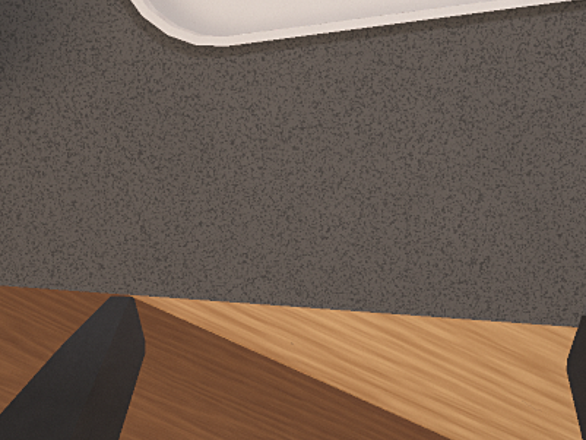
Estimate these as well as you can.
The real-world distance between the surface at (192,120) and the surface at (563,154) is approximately 22 cm.
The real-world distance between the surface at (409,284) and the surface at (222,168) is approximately 13 cm.
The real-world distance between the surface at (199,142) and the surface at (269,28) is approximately 8 cm.
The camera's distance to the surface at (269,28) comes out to 37 cm.
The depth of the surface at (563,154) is 38 cm.
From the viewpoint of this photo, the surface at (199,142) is 40 cm away.
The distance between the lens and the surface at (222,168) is 40 cm.
